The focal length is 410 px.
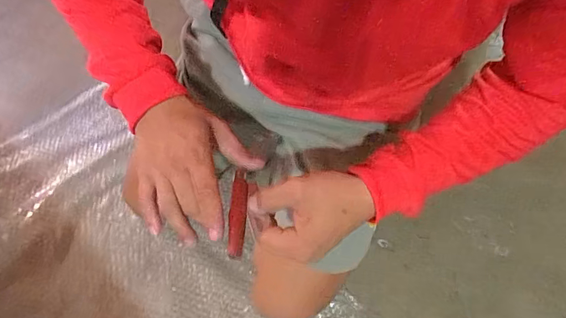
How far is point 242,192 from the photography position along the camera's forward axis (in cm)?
40.5

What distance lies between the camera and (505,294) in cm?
68.4

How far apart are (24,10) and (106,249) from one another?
0.813m

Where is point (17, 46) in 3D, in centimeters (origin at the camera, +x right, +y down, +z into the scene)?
(-68.9, -29.1, 108.1)

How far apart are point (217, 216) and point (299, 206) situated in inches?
2.97

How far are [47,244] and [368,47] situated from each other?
0.657 m

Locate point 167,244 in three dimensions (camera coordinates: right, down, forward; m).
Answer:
(-0.208, 0.154, 0.737)

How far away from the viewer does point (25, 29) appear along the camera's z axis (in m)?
1.116

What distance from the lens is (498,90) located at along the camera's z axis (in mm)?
373

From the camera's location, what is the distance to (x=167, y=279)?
27.65 inches

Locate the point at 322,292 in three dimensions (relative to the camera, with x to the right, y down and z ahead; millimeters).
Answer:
(63, 213, 651)

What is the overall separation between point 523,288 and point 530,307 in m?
0.033

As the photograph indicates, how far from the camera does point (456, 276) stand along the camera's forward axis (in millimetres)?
708

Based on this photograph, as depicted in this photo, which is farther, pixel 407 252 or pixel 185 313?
pixel 407 252

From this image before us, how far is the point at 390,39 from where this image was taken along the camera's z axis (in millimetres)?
363

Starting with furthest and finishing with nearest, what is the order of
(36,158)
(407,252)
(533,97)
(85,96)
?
(85,96) > (36,158) > (407,252) > (533,97)

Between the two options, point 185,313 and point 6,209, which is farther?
point 6,209

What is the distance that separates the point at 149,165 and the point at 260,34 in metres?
0.229

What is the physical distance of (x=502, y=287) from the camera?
693 mm

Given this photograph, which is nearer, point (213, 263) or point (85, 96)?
point (213, 263)

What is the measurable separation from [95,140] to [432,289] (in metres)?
0.727

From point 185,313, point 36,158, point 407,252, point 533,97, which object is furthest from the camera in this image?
point 36,158

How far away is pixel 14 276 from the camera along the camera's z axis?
68.9cm
